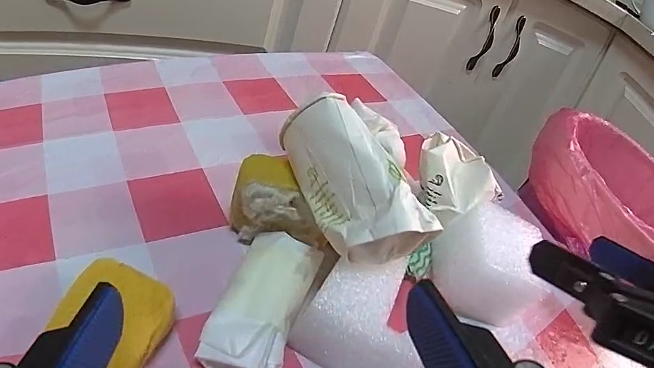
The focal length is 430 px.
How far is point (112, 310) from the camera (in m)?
0.109
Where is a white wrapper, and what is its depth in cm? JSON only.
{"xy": [358, 194], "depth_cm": 19.9}
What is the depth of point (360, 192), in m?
0.198
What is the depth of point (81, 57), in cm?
59.9
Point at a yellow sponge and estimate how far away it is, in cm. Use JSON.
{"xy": [147, 301], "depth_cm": 19.5}
